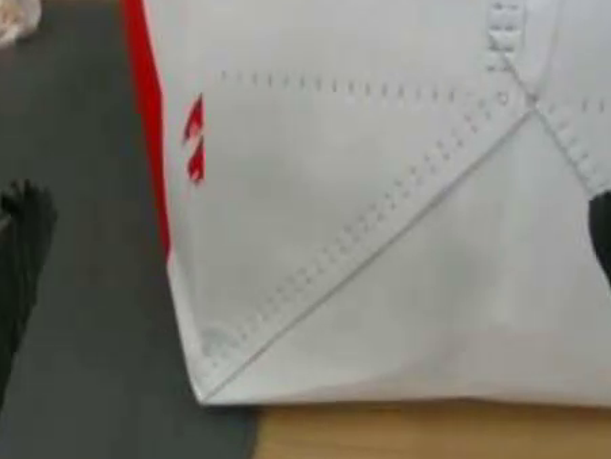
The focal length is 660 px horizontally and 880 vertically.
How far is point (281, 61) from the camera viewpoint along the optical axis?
7.89 inches

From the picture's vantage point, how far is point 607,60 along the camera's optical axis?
0.627 ft

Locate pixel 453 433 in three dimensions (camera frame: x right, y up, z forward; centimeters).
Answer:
(5.4, -5.6, 24.5)

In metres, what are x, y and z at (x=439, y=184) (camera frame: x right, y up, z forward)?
(0.041, 0.010, 0.207)

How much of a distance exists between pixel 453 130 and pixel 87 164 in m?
0.249

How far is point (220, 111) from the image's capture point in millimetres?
208

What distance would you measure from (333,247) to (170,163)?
62mm

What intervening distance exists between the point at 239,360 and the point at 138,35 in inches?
3.68

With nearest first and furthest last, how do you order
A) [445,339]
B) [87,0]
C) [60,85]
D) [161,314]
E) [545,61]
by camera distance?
[545,61] < [445,339] < [161,314] < [60,85] < [87,0]

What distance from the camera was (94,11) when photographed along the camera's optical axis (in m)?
0.544

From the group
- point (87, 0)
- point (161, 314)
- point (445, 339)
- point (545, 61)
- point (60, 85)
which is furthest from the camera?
point (87, 0)

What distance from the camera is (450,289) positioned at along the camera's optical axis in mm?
219

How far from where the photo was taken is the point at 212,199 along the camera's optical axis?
219mm

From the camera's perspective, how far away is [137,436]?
0.246 metres

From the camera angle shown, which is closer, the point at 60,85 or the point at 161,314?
the point at 161,314

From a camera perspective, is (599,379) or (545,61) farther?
(599,379)

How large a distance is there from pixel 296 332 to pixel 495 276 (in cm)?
6.8

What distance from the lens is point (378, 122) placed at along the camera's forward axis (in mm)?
202

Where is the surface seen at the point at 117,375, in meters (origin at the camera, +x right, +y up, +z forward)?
(-0.077, -0.045, 0.268)

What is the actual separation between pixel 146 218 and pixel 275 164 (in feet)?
0.495

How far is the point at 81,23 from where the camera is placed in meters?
0.525

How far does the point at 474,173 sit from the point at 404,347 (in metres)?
0.052

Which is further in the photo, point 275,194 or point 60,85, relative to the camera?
point 60,85
